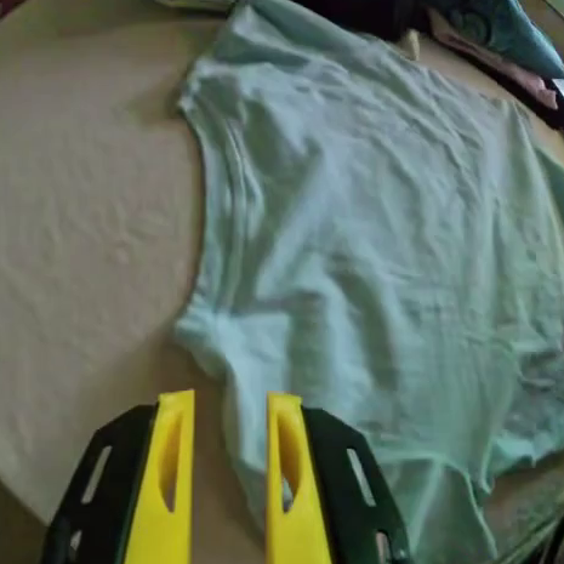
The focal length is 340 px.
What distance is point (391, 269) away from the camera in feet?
0.818

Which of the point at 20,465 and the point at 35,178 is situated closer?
the point at 20,465

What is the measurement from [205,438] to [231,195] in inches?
6.14

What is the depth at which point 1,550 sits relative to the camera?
0.500 m

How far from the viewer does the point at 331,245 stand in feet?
0.785

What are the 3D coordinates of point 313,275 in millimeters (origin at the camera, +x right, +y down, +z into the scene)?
(20, -4, 225)

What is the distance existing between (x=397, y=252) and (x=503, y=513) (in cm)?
23.8

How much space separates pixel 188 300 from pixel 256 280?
43 mm

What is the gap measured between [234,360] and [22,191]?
0.188 metres

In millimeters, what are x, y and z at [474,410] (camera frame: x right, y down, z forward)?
(154, 87, 232)

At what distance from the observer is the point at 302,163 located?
26.2cm

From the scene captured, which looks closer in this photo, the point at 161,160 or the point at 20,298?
the point at 20,298

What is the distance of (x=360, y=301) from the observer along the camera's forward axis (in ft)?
0.755

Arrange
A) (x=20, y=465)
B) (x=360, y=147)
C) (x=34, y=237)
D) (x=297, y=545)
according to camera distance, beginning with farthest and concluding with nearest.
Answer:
1. (x=360, y=147)
2. (x=34, y=237)
3. (x=20, y=465)
4. (x=297, y=545)

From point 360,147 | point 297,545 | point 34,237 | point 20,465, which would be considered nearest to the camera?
point 297,545

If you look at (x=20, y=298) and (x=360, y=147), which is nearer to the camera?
(x=20, y=298)

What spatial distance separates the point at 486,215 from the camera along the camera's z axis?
322 mm

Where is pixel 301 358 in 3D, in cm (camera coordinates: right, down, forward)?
(1.2, 4.5, 20.1)

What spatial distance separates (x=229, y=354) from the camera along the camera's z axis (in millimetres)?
184

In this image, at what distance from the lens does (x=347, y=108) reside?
12.32 inches

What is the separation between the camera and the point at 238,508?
15.9 centimetres

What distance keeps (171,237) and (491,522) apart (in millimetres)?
331

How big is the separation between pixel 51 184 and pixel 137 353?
0.137 metres
